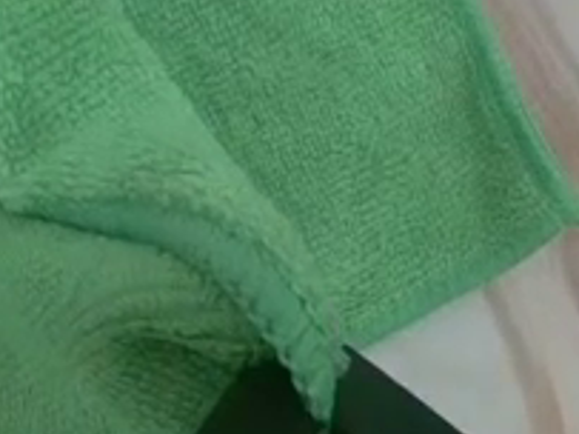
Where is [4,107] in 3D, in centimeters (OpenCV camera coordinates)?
(-4.6, -1.8, 14.6)

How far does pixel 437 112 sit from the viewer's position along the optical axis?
0.646ft

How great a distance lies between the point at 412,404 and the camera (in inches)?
3.46

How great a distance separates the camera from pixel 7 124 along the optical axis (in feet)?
0.48

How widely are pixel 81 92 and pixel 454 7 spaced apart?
8.7 cm

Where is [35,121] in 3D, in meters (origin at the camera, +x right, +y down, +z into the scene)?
(-0.042, -0.016, 0.148)

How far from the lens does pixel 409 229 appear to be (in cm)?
19.4

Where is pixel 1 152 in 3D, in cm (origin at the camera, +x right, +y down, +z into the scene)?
(-4.7, -1.0, 14.7)

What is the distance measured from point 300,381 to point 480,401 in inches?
4.74

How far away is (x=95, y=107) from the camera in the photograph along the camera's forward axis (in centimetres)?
14.8

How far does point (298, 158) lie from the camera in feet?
0.62

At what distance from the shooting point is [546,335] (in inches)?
8.17

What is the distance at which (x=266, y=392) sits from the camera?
0.09 m

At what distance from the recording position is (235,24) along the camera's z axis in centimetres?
18.6

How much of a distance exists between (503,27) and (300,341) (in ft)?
0.41
